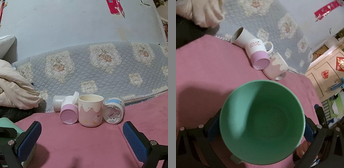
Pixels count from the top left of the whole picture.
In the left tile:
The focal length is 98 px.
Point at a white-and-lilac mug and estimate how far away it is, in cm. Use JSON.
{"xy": [69, 113], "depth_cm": 32.0}
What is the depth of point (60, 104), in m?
0.417
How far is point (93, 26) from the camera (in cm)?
59.3
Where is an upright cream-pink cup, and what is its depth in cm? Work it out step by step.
Pixel: (90, 111)
Edge pixels: (78, 110), (102, 111)
Apparent size = sqrt((102 - 78)^2 + (111 - 110)^2) = 24 px
Real size ≈ 7.6 cm
Distance from the camera = focal length * real size / apparent size = 98 * 7.6 / 24 = 31.0 cm
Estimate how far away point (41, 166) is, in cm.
15.4
